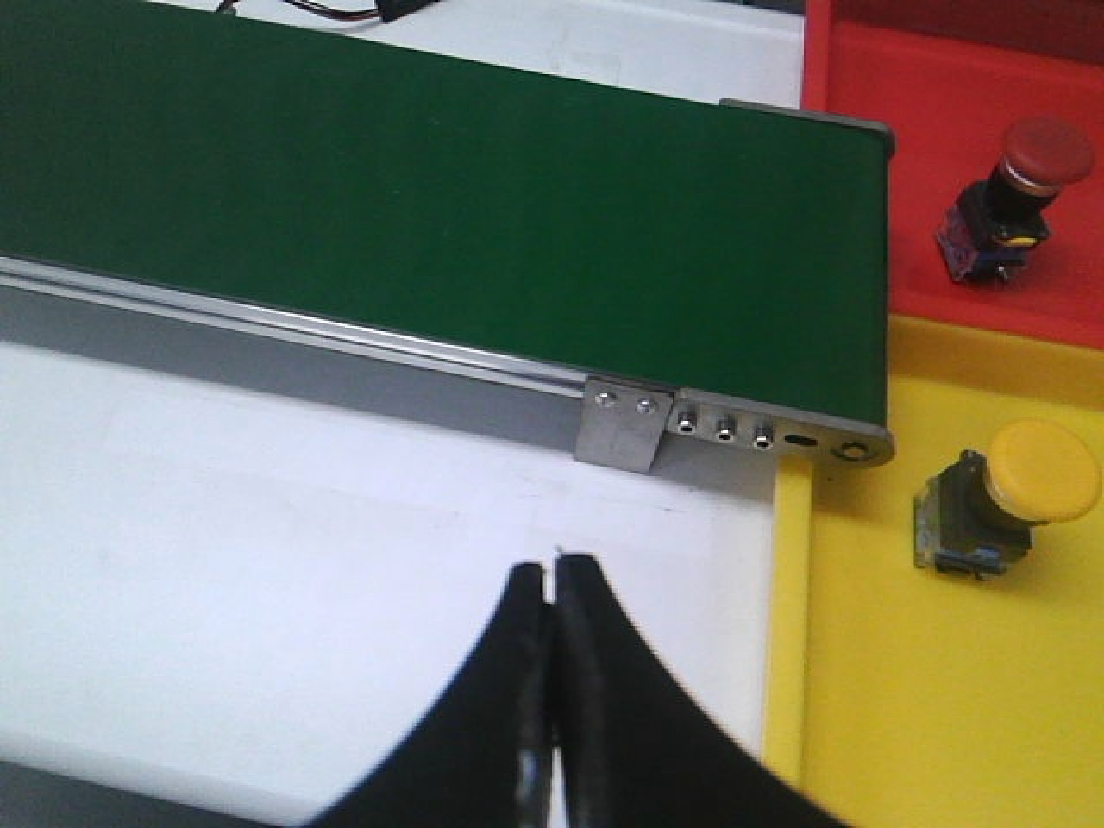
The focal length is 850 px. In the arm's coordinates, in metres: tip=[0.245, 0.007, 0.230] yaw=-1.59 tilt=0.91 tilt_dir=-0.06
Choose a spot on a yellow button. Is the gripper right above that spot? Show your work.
Yellow button: at (1009, 494)
Spot straight below the gripper: (535, 808)
Gap right in the image ≈ 0.160 m
Gap up in the image ≈ 0.088 m
Image right, in the arm's axes = (cos(yaw), sin(yaw)) = (cos(-1.59), sin(-1.59)) = (-0.019, -1.000)
Image up, in the arm's axes = (-sin(yaw), cos(yaw)) = (1.000, -0.019)
Move = gap right · image right + gap up · image up = 0.160 · (-0.019, -1.000) + 0.088 · (1.000, -0.019) = (0.085, -0.162) m
New position = tip + move = (0.245, 0.007) + (0.085, -0.162) = (0.330, -0.155) m
Distance to move = √(0.085² + (-0.162)²) = 0.183 m
Lined up (within 0.02 m)? 0.183 ≥ 0.02, so no
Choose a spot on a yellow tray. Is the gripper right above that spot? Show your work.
Yellow tray: at (932, 692)
Spot straight below the gripper: (535, 808)
Gap right in the image ≈ 0.152 m
Gap up in the image ≈ 0.039 m
Image right, in the arm's axes = (cos(yaw), sin(yaw)) = (cos(-1.59), sin(-1.59)) = (-0.019, -1.000)
Image up, in the arm's axes = (-sin(yaw), cos(yaw)) = (1.000, -0.019)
Move = gap right · image right + gap up · image up = 0.152 · (-0.019, -1.000) + 0.039 · (1.000, -0.019) = (0.036, -0.153) m
New position = tip + move = (0.245, 0.007) + (0.036, -0.153) = (0.281, -0.146) m
Distance to move = √(0.036² + (-0.153)²) = 0.157 m
Lined up (within 0.02 m)? 0.157 ≥ 0.02, so no
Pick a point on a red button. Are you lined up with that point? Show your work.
Red button: at (1018, 181)
Spot straight below the gripper: (535, 808)
Gap right in the image ≈ 0.210 m
Gap up in the image ≈ 0.239 m
Image right, in the arm's axes = (cos(yaw), sin(yaw)) = (cos(-1.59), sin(-1.59)) = (-0.019, -1.000)
Image up, in the arm's axes = (-sin(yaw), cos(yaw)) = (1.000, -0.019)
Move = gap right · image right + gap up · image up = 0.210 · (-0.019, -1.000) + 0.239 · (1.000, -0.019) = (0.235, -0.215) m
New position = tip + move = (0.245, 0.007) + (0.235, -0.215) = (0.480, -0.208) m
Distance to move = √(0.235² + (-0.215)²) = 0.319 m
Lined up (within 0.02 m)? 0.319 ≥ 0.02, so no
